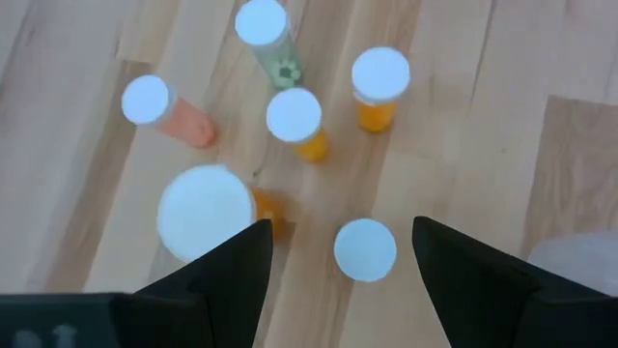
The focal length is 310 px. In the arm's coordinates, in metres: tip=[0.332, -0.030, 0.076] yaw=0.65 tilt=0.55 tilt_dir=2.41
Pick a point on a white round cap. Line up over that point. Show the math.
White round cap: pixel (365, 246)
Going straight down, the gripper lands at: (342, 233)
Gap right in the picture: about 0.009 m
Gap up in the picture: about -0.006 m
Picture right, in the arm's axes = (cos(yaw), sin(yaw)) = (cos(0.65), sin(0.65)) = (0.796, 0.605)
Picture up, in the arm's axes = (-sin(yaw), cos(yaw)) = (-0.605, 0.796)
Move = gap right * picture right + gap up * picture up = 0.009 * (0.796, 0.605) + (-0.006) * (-0.605, 0.796) = (0.011, 0.001) m
Goal = tip + move = (0.332, -0.030) + (0.011, 0.001) = (0.343, -0.029) m
Distance to move = sqrt(0.011^2 + 0.001^2) = 0.011 m
Already lined up (within 0.02 m)? 0.011 < 0.02, so yes
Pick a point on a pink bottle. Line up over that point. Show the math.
Pink bottle: pixel (155, 107)
Going straight down, the gripper lands at: (342, 233)
Gap right in the picture: about -0.092 m
Gap up in the picture: about 0.062 m
Picture right, in the arm's axes = (cos(yaw), sin(yaw)) = (cos(0.65), sin(0.65)) = (0.796, 0.605)
Picture up, in the arm's axes = (-sin(yaw), cos(yaw)) = (-0.605, 0.796)
Move = gap right * picture right + gap up * picture up = -0.092 * (0.796, 0.605) + 0.062 * (-0.605, 0.796) = (-0.111, -0.006) m
Goal = tip + move = (0.332, -0.030) + (-0.111, -0.006) = (0.221, -0.036) m
Distance to move = sqrt((-0.111)^2 + (-0.006)^2) = 0.111 m
Already lined up (within 0.02 m)? 0.111 >= 0.02, so no
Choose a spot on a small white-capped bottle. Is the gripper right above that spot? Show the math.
Small white-capped bottle: pixel (263, 22)
Going straight down, the gripper lands at: (342, 233)
Gap right in the picture: about -0.037 m
Gap up in the picture: about 0.102 m
Picture right, in the arm's axes = (cos(yaw), sin(yaw)) = (cos(0.65), sin(0.65)) = (0.796, 0.605)
Picture up, in the arm's axes = (-sin(yaw), cos(yaw)) = (-0.605, 0.796)
Move = gap right * picture right + gap up * picture up = -0.037 * (0.796, 0.605) + 0.102 * (-0.605, 0.796) = (-0.091, 0.059) m
Goal = tip + move = (0.332, -0.030) + (-0.091, 0.059) = (0.241, 0.029) m
Distance to move = sqrt((-0.091)^2 + 0.059^2) = 0.108 m
Lined up (within 0.02 m)? 0.108 >= 0.02, so no
